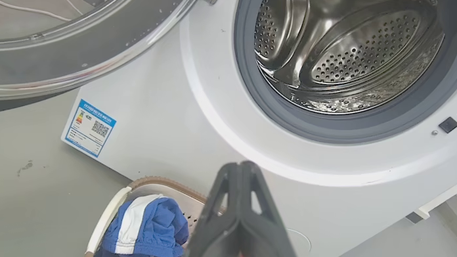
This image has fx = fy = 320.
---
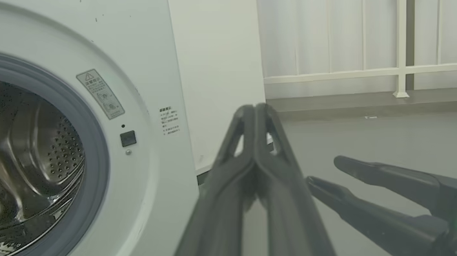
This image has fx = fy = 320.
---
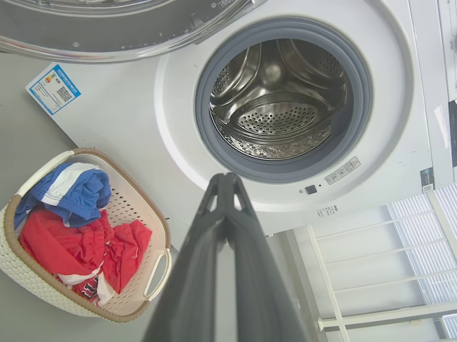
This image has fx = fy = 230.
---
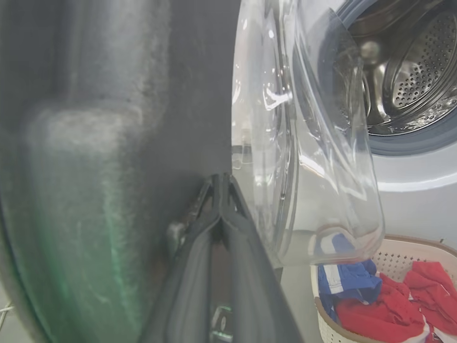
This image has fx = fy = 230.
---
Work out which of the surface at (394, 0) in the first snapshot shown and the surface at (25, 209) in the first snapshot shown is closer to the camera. surface at (25, 209) in the first snapshot shown
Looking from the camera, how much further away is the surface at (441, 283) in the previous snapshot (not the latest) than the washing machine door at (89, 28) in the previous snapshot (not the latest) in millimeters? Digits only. 1270
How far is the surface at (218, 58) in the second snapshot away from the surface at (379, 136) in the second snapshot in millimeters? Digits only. 873
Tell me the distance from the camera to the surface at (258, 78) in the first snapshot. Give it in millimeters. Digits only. 511
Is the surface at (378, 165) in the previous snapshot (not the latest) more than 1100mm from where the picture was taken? no
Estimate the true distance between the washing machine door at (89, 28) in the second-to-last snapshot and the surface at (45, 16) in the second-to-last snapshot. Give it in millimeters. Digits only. 41
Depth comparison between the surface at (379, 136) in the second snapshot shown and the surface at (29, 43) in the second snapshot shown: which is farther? surface at (379, 136) in the second snapshot shown
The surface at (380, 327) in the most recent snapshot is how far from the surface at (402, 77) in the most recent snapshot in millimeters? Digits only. 718
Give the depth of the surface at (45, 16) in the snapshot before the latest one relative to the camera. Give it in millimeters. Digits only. 230
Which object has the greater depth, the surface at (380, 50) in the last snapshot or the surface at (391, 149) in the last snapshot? surface at (380, 50) in the last snapshot
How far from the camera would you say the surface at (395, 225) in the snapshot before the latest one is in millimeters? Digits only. 1722
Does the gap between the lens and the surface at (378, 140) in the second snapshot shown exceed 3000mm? no
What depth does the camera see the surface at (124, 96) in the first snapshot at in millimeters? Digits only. 554
